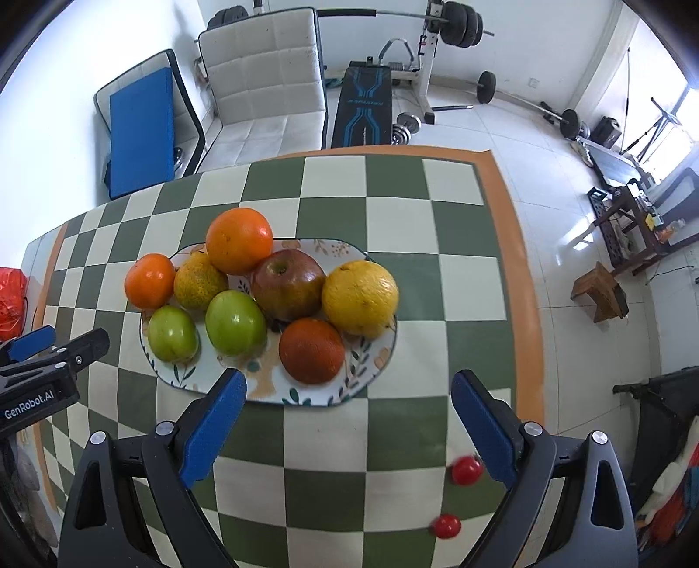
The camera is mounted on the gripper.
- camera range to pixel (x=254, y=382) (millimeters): 230
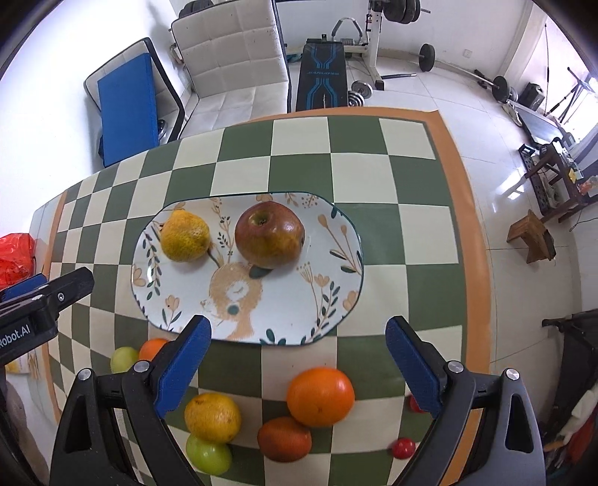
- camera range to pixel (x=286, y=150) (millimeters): 287
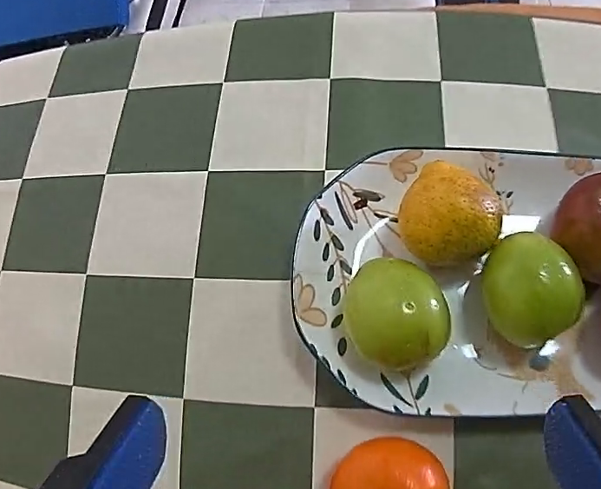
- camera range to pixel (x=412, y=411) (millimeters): 259
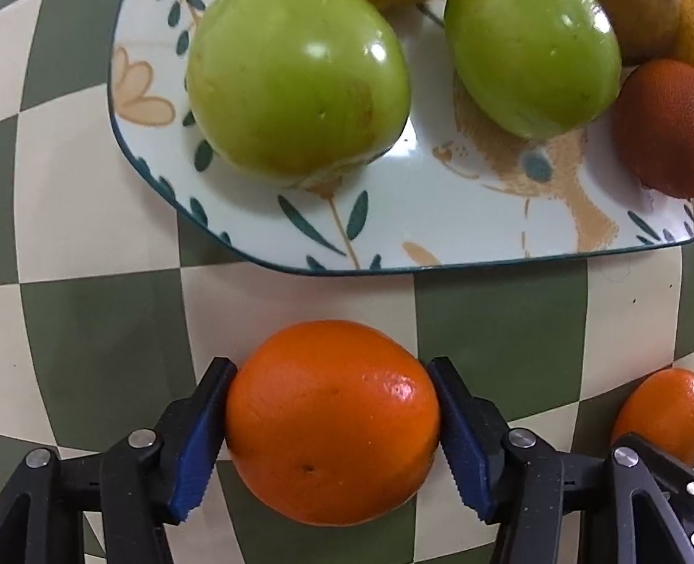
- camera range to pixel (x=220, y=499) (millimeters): 113
